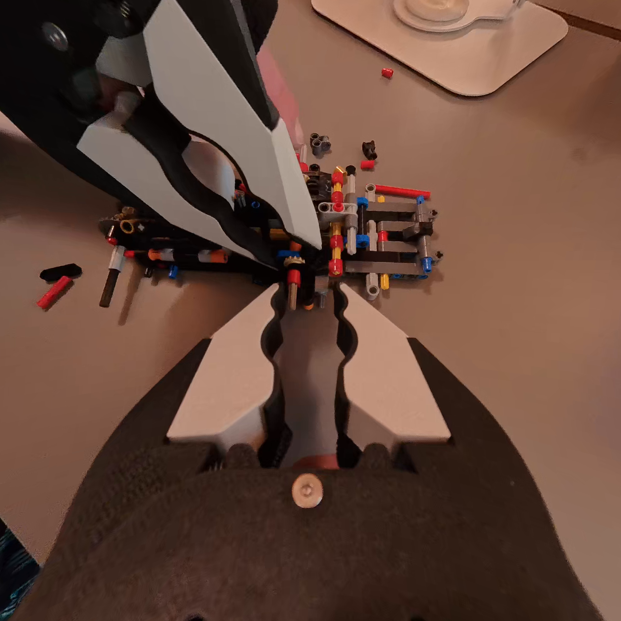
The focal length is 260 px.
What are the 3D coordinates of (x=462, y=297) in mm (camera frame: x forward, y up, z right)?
(168, 8, 98)

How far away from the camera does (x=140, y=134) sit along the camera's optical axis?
0.099 metres

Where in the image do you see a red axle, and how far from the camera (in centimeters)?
(53, 292), 16.7 centimeters

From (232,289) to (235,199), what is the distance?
0.181 feet

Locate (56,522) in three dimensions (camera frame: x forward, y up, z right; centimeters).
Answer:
(13.0, -10.5, -12.6)

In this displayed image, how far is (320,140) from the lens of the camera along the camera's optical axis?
20.5 cm

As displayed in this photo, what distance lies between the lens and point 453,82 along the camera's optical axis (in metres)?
0.233

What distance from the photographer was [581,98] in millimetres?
228

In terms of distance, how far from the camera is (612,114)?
22.1cm

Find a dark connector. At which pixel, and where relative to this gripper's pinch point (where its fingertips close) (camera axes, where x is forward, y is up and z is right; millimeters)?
(321, 144), offset (51, 115, 8)

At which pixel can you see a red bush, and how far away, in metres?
(387, 72), 0.236 metres

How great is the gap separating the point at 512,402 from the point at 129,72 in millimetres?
233

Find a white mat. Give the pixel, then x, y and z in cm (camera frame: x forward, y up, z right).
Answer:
(470, 60), at (24.3, 23.3, 15.0)

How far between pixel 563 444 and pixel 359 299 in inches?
5.44

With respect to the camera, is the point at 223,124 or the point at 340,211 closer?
the point at 223,124

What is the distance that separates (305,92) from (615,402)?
1.041 ft

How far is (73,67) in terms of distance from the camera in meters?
0.083

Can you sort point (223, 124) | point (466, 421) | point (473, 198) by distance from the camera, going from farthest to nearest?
point (473, 198), point (223, 124), point (466, 421)

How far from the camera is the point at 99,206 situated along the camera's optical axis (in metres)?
0.196

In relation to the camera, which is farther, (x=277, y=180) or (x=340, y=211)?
(x=340, y=211)

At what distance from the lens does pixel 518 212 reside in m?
0.189
